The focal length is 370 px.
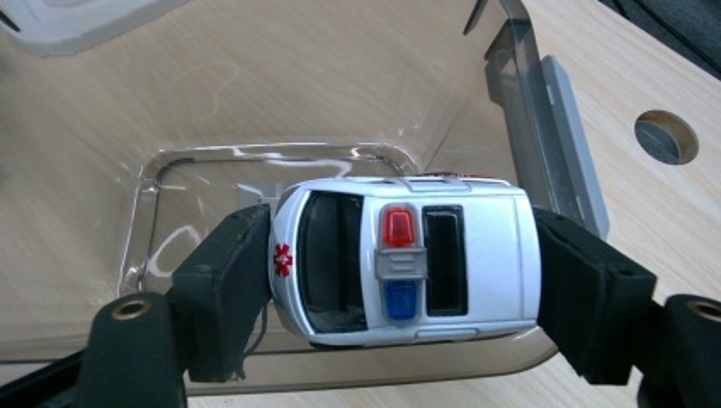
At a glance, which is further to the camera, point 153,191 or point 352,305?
point 153,191

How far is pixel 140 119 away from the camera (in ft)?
0.89

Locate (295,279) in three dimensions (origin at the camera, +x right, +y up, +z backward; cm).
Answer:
(-1.4, -1.7, -8.1)

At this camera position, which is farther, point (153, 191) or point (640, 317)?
point (153, 191)

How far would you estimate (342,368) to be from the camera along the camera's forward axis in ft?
0.33

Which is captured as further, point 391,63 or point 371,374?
point 391,63

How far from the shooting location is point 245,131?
27.1cm

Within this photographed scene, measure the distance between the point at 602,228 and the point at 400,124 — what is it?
0.562 ft

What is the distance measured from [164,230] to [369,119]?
0.535 ft

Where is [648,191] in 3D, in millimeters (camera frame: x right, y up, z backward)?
(214, 9, -271)

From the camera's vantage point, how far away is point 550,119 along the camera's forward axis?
136mm

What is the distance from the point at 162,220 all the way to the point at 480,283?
23.0cm

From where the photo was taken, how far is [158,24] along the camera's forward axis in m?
0.30

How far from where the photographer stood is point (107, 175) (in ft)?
0.83

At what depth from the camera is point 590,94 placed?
0.986 feet

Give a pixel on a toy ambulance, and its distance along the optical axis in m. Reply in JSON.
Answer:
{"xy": [405, 255], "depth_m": 0.074}

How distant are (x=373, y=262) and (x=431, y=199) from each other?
0.058 feet

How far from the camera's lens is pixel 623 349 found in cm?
6.9
